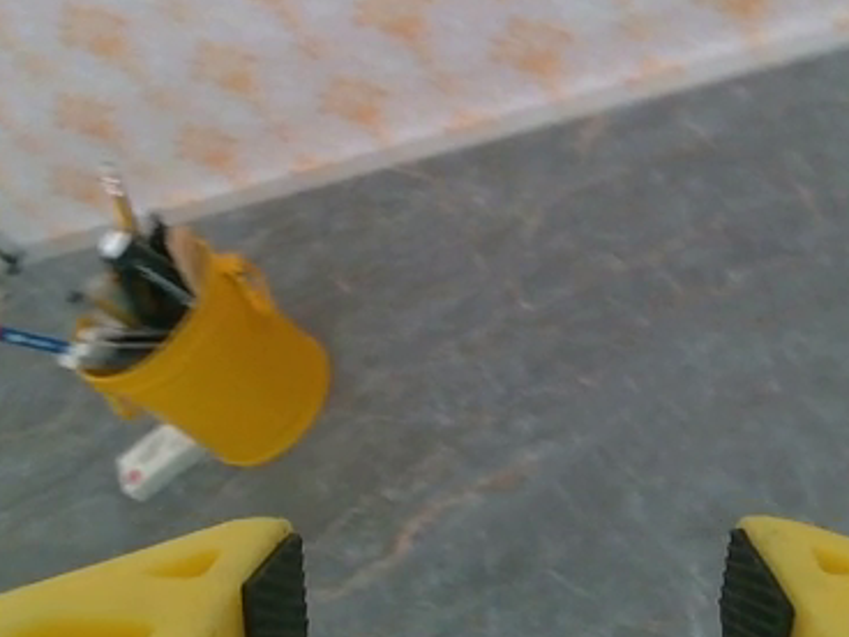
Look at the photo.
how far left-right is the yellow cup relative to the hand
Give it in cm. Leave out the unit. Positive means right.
-15.2
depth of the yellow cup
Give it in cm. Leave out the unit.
50.0
